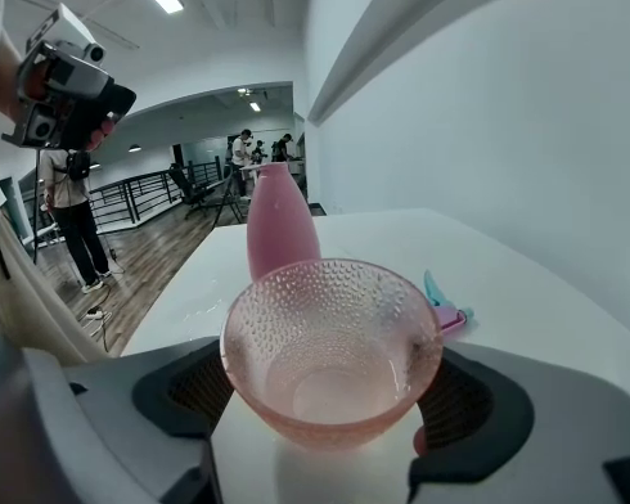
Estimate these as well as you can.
Under 700 centimeters from the camera, the point at x=238, y=217?
yes
Under 40 centimeters from the camera, the point at x=390, y=171?
no
Under 9 centimeters from the camera, the point at x=166, y=309?
no
Under 10 centimeters from the camera, the point at x=431, y=232?
no
